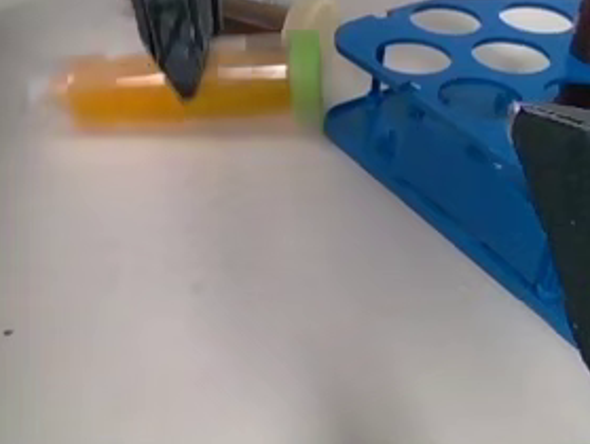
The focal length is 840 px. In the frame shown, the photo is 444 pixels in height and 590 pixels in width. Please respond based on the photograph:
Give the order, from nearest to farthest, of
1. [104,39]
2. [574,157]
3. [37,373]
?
[574,157] → [37,373] → [104,39]

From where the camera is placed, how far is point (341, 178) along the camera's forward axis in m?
0.317

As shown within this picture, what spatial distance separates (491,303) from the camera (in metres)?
0.275

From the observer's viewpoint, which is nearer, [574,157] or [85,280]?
[574,157]

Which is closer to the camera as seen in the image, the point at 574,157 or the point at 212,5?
the point at 574,157

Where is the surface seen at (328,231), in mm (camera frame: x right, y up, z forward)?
(11, -3, 295)

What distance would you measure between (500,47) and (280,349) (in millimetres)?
170

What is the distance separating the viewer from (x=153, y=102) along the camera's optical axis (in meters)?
0.332

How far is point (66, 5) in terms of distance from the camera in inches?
16.62

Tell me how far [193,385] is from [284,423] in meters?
0.028

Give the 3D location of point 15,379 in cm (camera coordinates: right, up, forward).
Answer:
(-8.1, -4.6, 24.0)

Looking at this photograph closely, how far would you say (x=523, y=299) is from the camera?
0.900 ft

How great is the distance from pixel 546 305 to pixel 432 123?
0.217 feet

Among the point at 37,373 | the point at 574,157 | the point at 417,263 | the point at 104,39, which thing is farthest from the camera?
the point at 104,39

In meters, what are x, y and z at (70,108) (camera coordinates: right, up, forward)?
(-0.092, 0.046, 0.334)

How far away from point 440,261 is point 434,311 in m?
0.024

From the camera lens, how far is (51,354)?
24.7cm

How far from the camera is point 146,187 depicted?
1.007 ft

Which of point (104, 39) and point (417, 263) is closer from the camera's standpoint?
point (417, 263)

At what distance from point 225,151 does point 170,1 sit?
0.064m

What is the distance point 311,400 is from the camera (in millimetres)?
243

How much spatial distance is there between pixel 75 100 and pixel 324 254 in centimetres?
12.3

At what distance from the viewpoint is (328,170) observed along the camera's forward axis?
12.65 inches
